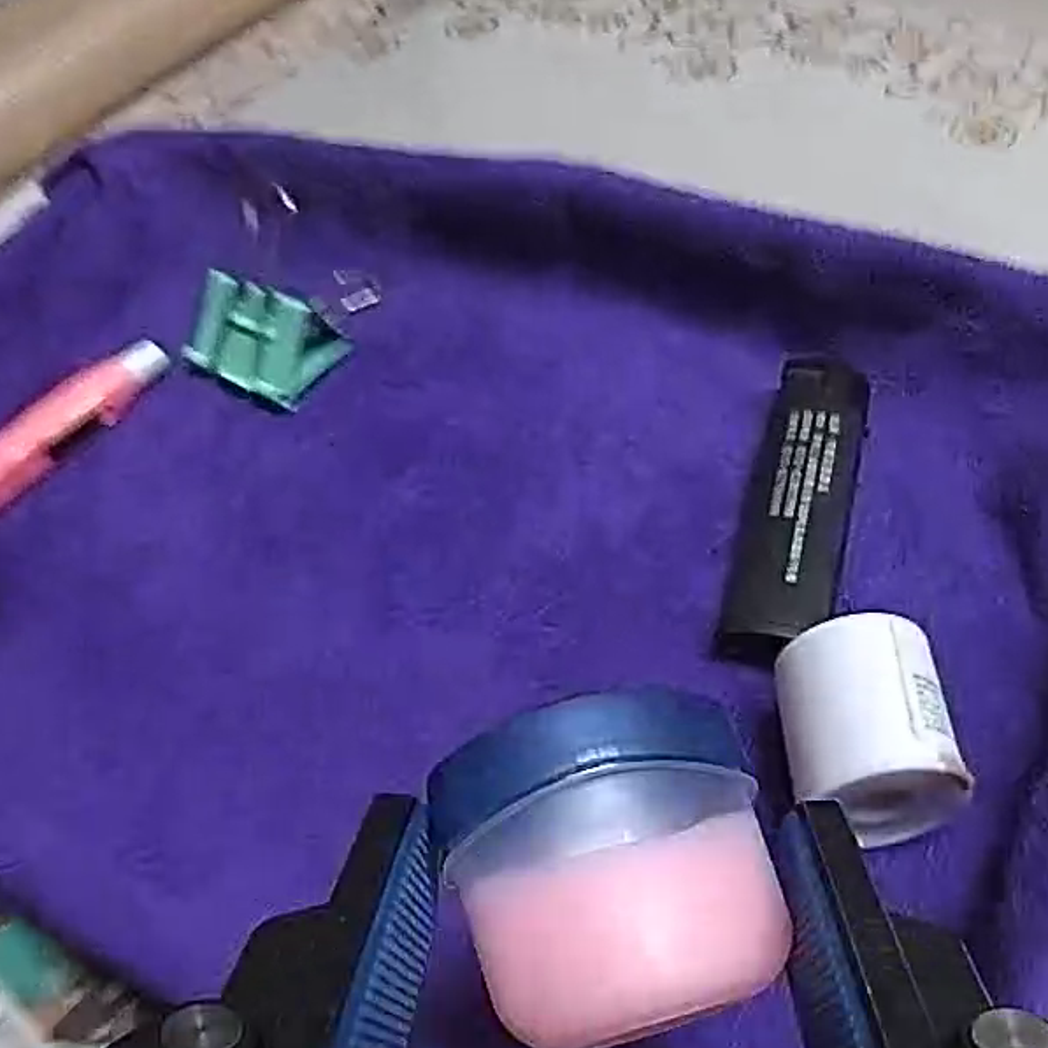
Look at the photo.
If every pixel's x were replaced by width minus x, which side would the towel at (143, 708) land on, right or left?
right
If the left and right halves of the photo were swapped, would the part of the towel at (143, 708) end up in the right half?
yes
